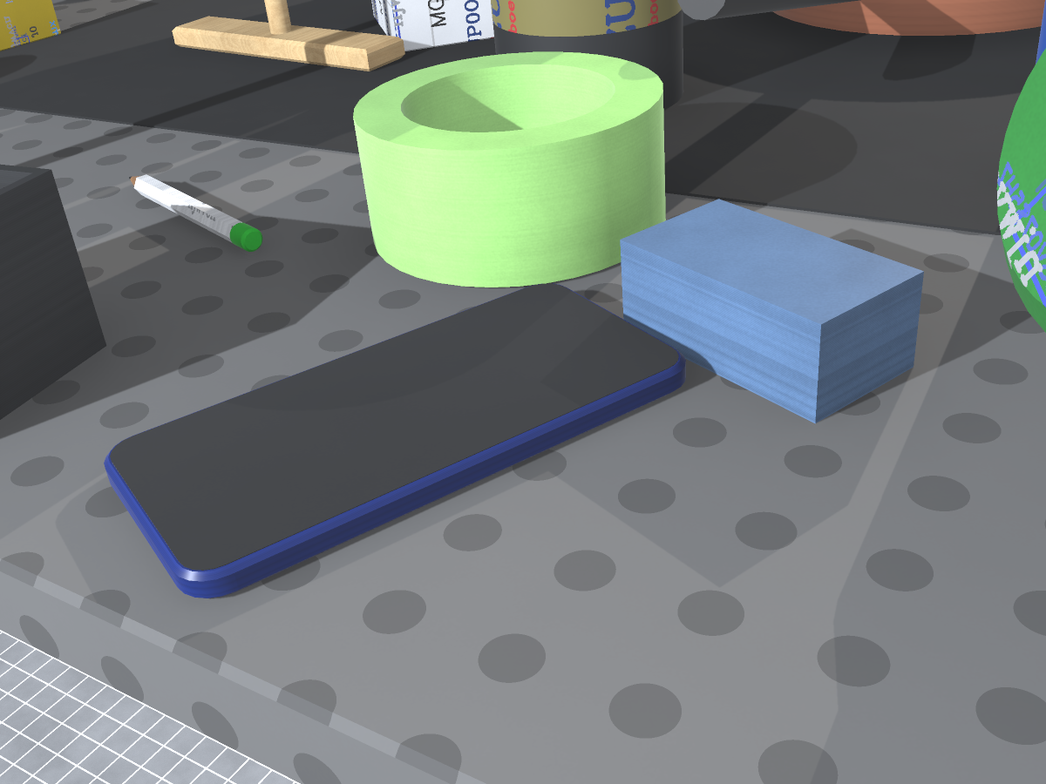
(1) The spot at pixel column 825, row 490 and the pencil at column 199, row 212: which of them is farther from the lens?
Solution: The pencil at column 199, row 212.
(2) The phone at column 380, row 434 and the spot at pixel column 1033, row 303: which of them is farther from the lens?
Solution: The phone at column 380, row 434.
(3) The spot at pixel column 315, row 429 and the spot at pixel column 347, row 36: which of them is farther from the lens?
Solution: The spot at pixel column 347, row 36.
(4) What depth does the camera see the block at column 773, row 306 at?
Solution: ~29.9 cm.
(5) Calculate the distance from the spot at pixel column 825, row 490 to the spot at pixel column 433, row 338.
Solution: ~12.6 cm.
